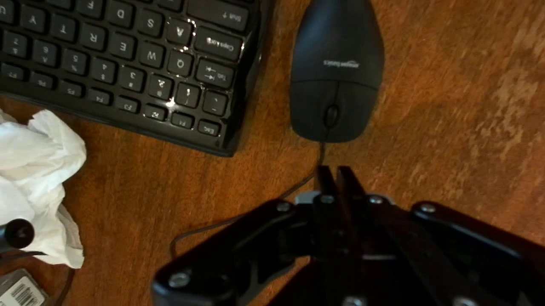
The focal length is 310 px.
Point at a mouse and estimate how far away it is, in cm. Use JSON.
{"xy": [336, 51], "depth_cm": 19.6}
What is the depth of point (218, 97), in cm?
21.1
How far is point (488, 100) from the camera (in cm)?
23.3
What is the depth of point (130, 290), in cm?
29.8
